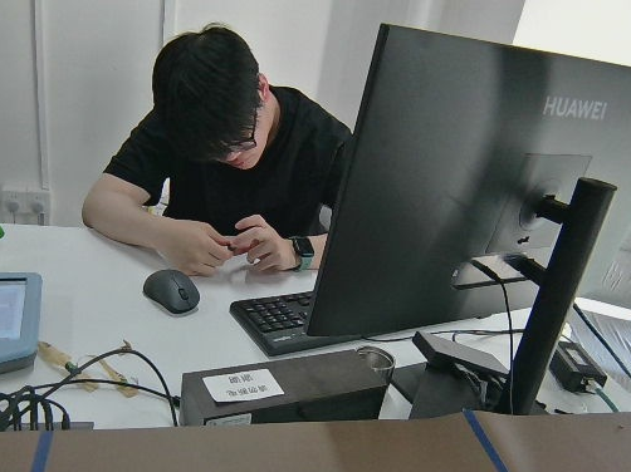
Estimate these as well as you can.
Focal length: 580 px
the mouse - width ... 6.2 cm
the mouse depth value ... 89.6 cm
